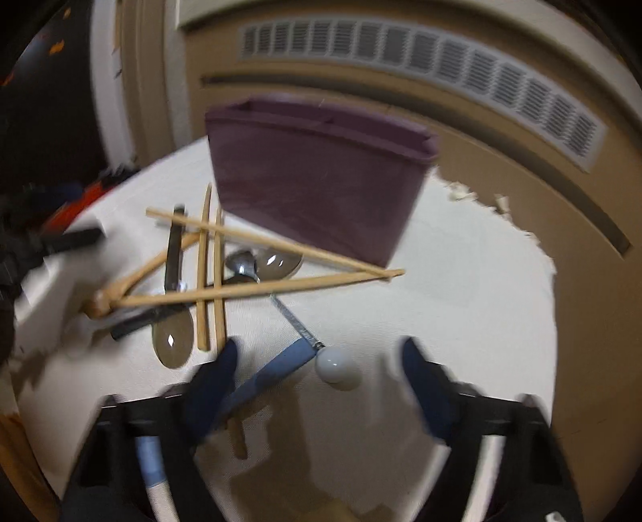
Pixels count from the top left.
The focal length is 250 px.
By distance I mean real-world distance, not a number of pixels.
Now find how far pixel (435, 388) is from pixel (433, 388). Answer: approximately 0.1 centimetres
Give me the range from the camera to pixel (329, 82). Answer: approximately 29.1 centimetres
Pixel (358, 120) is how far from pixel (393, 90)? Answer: approximately 14.7 centimetres
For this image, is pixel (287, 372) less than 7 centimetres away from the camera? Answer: no
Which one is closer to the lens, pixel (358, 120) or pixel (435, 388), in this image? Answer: pixel (435, 388)
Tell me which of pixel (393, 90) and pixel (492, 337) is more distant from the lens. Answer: pixel (393, 90)
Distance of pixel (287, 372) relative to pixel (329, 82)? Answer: approximately 37.9 centimetres
